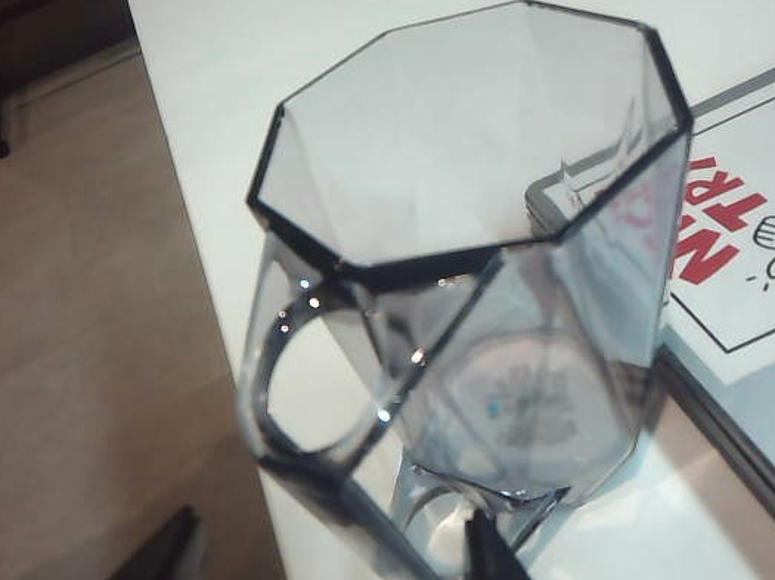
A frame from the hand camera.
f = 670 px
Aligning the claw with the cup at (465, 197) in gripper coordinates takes 3.1 cm to the right and 3.2 cm down.
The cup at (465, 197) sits 26.6 cm from the camera.
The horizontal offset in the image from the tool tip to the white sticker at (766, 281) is 10.4 cm to the right.
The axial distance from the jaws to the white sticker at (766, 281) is 9.0 cm.
